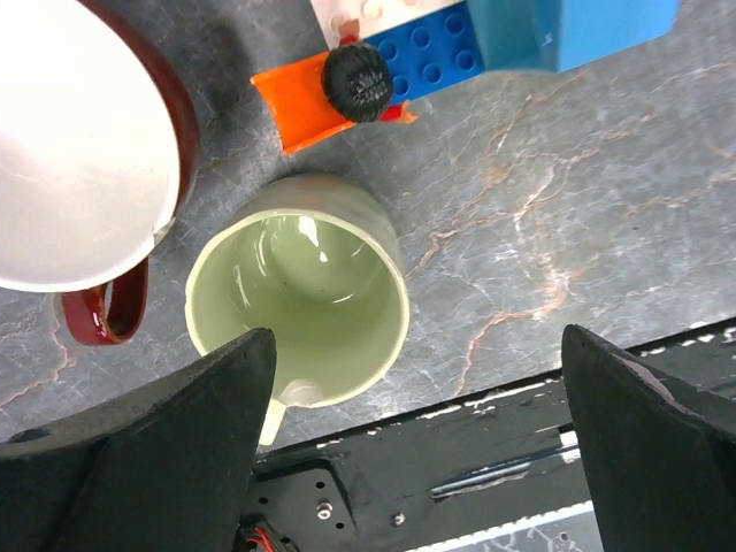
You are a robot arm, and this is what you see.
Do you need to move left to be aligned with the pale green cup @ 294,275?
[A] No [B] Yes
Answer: B
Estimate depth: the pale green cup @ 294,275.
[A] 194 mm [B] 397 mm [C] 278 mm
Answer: C
